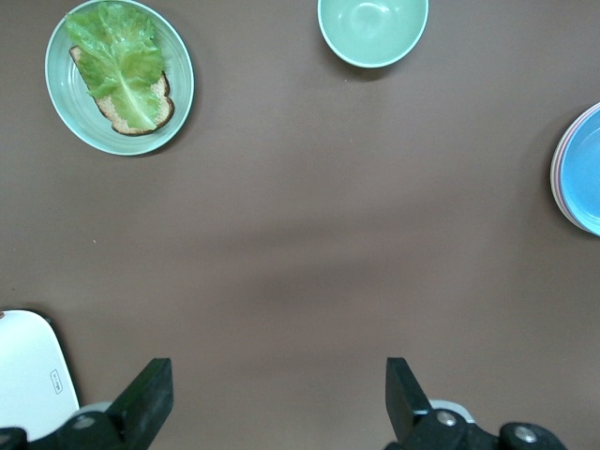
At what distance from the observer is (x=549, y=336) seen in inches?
22.74

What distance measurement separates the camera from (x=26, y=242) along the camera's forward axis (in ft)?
1.826

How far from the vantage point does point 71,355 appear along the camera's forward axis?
0.596m

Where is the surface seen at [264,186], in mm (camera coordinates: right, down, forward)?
(-56, -63, 533)

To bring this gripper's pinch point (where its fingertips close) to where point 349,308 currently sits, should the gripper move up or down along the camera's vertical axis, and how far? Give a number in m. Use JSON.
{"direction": "down", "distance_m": 0.063}

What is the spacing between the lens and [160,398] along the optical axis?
13.9 centimetres

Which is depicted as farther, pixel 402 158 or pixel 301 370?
pixel 301 370

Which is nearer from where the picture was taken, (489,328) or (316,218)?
(316,218)

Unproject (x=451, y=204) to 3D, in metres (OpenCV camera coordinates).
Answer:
(0.219, -0.036, 0.535)

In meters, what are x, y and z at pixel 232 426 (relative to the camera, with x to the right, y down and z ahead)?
(-0.122, 0.339, 0.621)

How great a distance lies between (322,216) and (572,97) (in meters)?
0.385

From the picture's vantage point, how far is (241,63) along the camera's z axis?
0.498 metres

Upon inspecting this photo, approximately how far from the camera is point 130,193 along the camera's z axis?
53.9 cm

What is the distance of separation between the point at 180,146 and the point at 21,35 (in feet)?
0.842

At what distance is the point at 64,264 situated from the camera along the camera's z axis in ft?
1.849

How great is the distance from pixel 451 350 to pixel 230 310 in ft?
1.187

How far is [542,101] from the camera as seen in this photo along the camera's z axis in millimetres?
504

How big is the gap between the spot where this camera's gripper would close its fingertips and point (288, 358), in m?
0.453

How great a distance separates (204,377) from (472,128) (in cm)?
56.7

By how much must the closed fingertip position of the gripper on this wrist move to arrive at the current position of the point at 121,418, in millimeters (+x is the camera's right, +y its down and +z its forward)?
(-47, -3, -51)

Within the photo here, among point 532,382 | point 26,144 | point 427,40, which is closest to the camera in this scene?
point 427,40

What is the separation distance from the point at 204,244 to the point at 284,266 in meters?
0.126

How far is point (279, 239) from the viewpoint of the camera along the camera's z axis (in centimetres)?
54.9

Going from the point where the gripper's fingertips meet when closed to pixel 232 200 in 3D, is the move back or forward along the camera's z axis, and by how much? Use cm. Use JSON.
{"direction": "forward", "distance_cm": 37.4}

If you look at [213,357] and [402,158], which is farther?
[213,357]

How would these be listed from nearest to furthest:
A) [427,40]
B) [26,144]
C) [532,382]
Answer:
[427,40] < [26,144] < [532,382]

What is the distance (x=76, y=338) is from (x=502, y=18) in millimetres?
796
